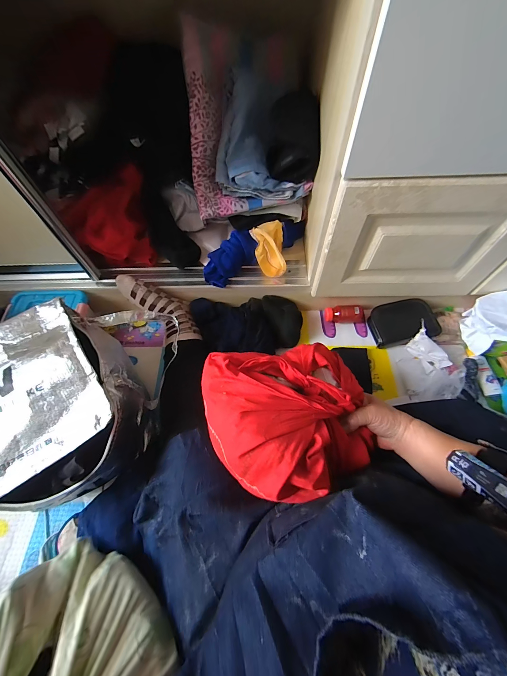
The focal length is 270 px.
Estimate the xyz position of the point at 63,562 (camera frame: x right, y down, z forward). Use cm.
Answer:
(-29.6, 35.0, 42.0)

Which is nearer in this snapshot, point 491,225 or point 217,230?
point 491,225

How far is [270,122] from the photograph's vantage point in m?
0.53

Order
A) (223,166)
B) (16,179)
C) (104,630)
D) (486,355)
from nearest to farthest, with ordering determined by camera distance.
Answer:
(104,630)
(16,179)
(223,166)
(486,355)

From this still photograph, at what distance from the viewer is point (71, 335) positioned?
474 millimetres

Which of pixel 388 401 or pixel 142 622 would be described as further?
pixel 388 401

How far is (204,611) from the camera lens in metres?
0.35

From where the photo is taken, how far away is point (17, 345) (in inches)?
19.05

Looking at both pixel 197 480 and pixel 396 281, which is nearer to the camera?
pixel 197 480

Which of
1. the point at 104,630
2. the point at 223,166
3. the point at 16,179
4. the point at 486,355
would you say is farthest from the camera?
the point at 486,355

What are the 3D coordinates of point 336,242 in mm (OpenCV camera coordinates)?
(161, -186, 526)

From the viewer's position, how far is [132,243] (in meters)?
0.68

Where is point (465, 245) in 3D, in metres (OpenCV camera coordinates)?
(0.425, -0.186, 0.542)

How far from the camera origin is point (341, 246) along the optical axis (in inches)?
21.02

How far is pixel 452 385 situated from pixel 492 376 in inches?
5.74

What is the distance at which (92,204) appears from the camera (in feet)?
2.06

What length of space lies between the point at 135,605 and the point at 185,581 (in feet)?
0.26

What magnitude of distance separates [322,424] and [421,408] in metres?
0.27

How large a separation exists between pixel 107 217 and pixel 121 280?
14.8 centimetres

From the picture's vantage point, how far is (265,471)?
351 millimetres

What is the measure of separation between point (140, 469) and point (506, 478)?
1.940ft

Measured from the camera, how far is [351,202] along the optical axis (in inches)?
17.92

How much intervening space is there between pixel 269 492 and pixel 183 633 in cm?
22.2
